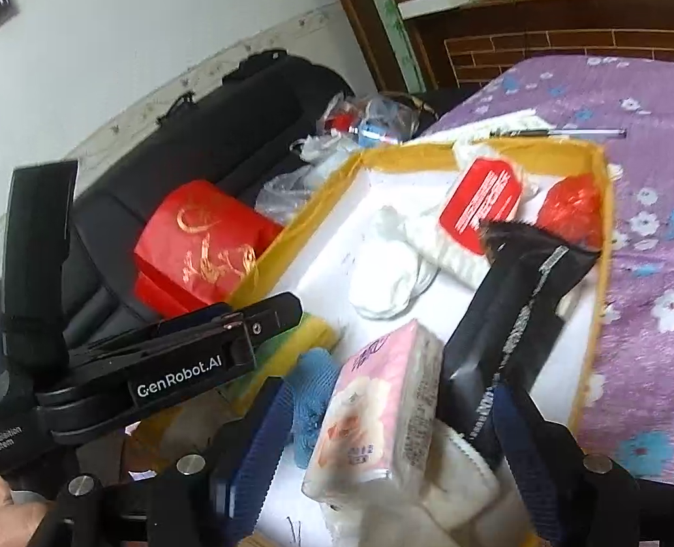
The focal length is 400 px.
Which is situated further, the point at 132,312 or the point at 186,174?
the point at 186,174

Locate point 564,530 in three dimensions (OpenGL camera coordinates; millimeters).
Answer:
(42, -50, -56)

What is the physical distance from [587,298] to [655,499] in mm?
156

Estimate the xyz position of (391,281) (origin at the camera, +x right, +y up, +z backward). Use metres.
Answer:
(0.033, -0.005, -0.248)

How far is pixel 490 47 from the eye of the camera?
1051mm

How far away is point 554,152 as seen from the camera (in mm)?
262

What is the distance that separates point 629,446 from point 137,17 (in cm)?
156.6

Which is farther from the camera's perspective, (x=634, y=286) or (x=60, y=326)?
(x=634, y=286)

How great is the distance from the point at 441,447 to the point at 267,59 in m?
1.437

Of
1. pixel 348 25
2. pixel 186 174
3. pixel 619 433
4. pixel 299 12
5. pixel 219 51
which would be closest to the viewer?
pixel 619 433

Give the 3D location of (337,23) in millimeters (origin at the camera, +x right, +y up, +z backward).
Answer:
(-33, 1117, -1554)

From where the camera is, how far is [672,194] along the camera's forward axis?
226 mm

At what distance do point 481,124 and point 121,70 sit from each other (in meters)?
1.228

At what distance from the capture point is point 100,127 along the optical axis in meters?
1.083

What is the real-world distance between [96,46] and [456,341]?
1.428 m

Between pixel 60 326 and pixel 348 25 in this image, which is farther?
pixel 348 25

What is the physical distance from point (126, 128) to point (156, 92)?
161mm

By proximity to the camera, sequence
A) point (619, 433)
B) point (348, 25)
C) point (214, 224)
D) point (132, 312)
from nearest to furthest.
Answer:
1. point (619, 433)
2. point (214, 224)
3. point (132, 312)
4. point (348, 25)

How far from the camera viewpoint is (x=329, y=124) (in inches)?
45.68

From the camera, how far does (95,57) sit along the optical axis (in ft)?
3.304

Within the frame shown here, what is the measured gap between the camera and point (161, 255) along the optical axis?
725 mm

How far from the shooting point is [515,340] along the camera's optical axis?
170 millimetres

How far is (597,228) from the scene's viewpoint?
0.190 meters
